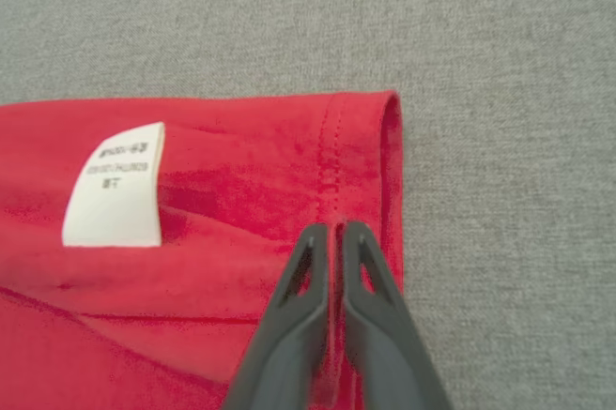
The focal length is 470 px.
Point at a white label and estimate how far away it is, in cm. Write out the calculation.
Pixel: (113, 220)
Edges: (111, 246), (114, 136)
Size in the image = √((114 - 111)² + (246 - 136)²) = 110 px
Physical size ≈ 3.0 cm
Depth = focal length · physical size / size in the image = 470 · 3.0 / 110 = 12.8 cm
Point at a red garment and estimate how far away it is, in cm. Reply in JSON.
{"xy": [53, 357], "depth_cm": 13.4}
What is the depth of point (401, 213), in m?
0.133
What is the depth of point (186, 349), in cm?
11.8
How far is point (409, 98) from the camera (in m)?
0.153
